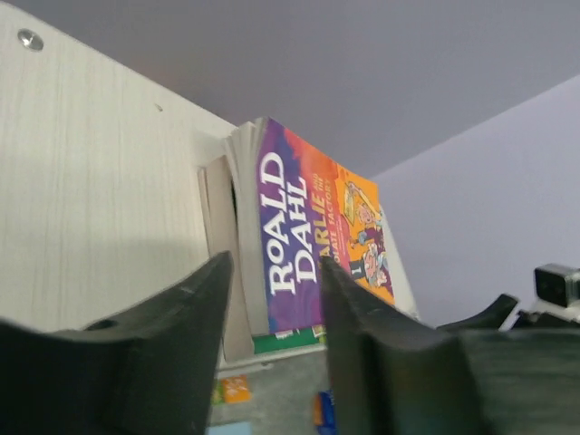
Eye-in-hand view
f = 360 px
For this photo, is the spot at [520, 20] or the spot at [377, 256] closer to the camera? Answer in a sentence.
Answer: That's the spot at [377, 256].
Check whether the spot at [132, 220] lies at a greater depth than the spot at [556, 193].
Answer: No
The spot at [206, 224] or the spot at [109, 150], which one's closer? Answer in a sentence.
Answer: That would be the spot at [109, 150].
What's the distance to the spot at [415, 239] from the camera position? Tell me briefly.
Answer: Depth: 92.8 cm.
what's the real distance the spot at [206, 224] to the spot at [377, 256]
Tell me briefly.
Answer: ~18.0 cm
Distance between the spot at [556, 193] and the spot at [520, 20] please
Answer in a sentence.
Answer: It's about 39.6 cm.
